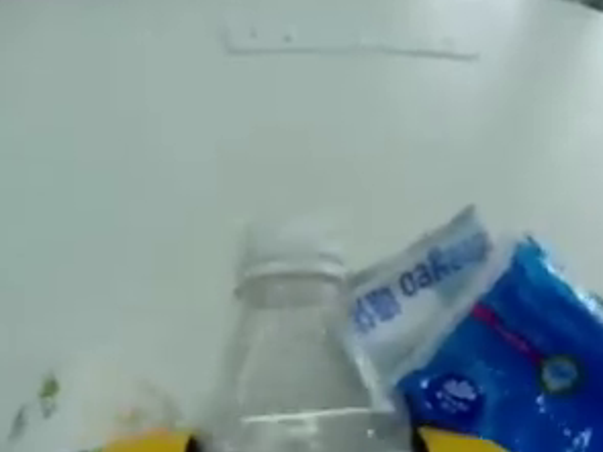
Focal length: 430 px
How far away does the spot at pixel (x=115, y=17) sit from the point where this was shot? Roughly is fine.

48 centimetres.

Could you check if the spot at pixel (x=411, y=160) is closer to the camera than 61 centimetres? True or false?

True.

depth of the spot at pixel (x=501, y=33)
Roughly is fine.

57 centimetres.

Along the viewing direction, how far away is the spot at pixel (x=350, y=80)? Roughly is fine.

38 centimetres.

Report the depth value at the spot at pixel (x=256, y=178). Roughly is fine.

27 centimetres.

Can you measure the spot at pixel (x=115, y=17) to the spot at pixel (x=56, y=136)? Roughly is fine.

28 centimetres.

